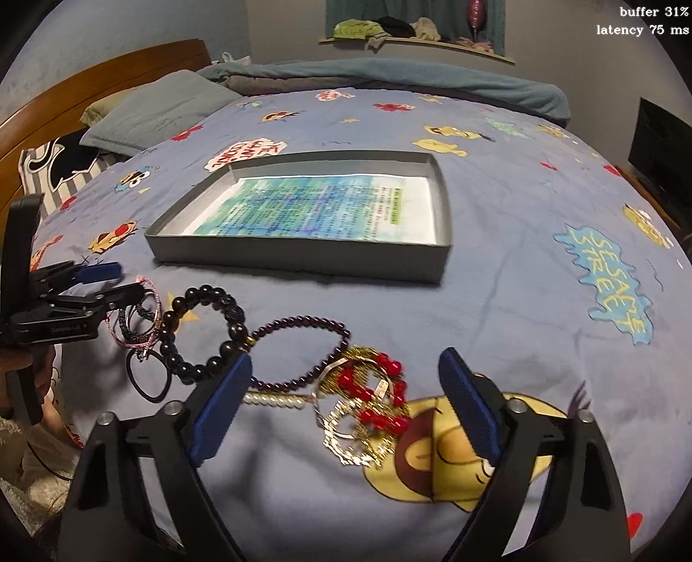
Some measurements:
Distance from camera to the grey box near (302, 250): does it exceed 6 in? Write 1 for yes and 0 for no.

1

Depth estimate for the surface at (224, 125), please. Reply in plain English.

The surface at (224, 125) is at a depth of 25.5 in.

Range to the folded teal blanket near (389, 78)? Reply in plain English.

Along the camera's viewing axis, the folded teal blanket near (389, 78) is 34.6 in out.

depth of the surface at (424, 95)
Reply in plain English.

The z-distance from the camera to the surface at (424, 95) is 33.4 in.

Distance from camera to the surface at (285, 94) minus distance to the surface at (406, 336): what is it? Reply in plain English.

The distance from the camera to the surface at (285, 94) exceeds that to the surface at (406, 336) by 28.7 in.

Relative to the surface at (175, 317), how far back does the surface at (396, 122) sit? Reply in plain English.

From the camera, the surface at (396, 122) is more distant than the surface at (175, 317) by 12.8 in.

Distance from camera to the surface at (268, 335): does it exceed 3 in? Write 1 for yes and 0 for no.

1

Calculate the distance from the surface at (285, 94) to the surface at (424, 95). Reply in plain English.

Measured point to point, the surface at (285, 94) and the surface at (424, 95) are 22.7 in apart.

